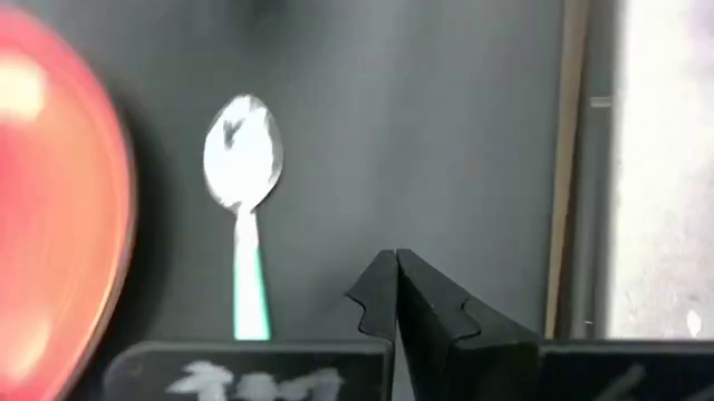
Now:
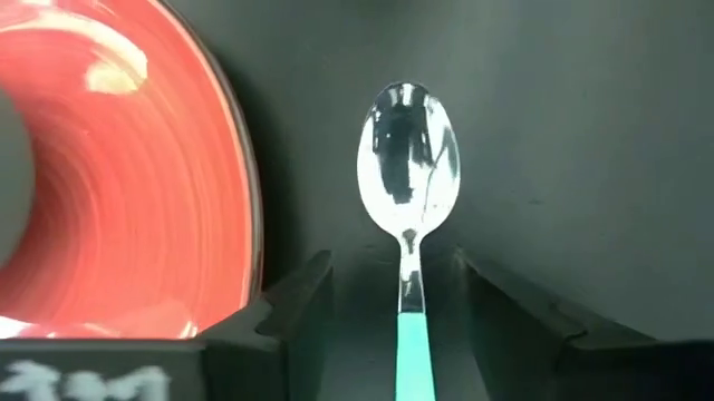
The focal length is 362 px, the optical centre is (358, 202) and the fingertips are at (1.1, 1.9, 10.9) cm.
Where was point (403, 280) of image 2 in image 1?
[237, 239]
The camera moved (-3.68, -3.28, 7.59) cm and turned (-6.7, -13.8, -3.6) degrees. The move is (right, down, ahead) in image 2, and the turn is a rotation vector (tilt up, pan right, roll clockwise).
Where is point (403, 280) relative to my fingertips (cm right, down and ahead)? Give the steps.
Match in image 1: (237, 239)
Lens distortion: small
With the camera's turn undone = (237, 239) rotated by (6.7, 13.8, 3.6) degrees = (328, 191)
Shift in y = 191 − 280 = -89 px
Pixels from centre = 191 − 202 = -11 px
Depth = (focal length × move down − pixels from centre × move ahead) ÷ shift = (362 × (-3.28) − (-11) × 7.59) ÷ (-89) = (-1187.36 − (-83.49)) ÷ (-89) = -1103.87 ÷ (-89) = 12.4 cm
Right of the camera = (x − centre x) × depth ÷ focal length = (403 − 358) × 12.4 ÷ 362 = 1.5 cm
Down from the camera = (y − centre y) × depth ÷ focal length = (280 − 202) × 12.4 ÷ 362 = 2.7 cm
From the fingertips = (right, down, depth) − fingertips = (1.5, 2.7, 12.4) − (1.1, 1.9, 10.9) = (0.4, 0.8, 1.5) cm
Between the fingers? maybe
